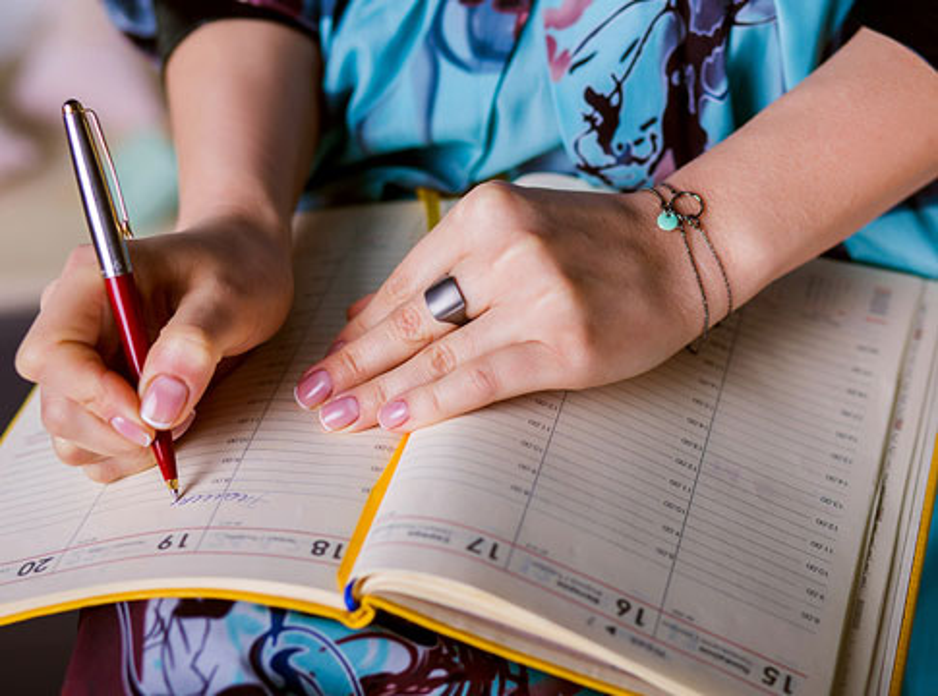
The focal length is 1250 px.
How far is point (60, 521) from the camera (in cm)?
38.6
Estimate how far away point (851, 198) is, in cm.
41.8
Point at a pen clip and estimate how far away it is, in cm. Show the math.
Position in the image: (111, 171)
Edges: (89, 109), (130, 238)
Size in pixels = sqrt((130 - 89)^2 + (238 - 109)^2) = 135 px
Actual size: about 4.3 cm
Distance from the camera = focal length * actual size / size in pixels = 1250 * 4.3 / 135 = 39.8 cm
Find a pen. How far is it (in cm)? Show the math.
Position in the image: (113, 250)
Edges: (74, 99), (175, 493)
Size in pixels = sqrt((175 - 74)^2 + (493 - 99)^2) = 407 px
Actual size: about 12.0 cm
Distance from the camera = focal length * actual size / size in pixels = 1250 * 12.0 / 407 = 36.9 cm
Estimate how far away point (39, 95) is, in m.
0.523
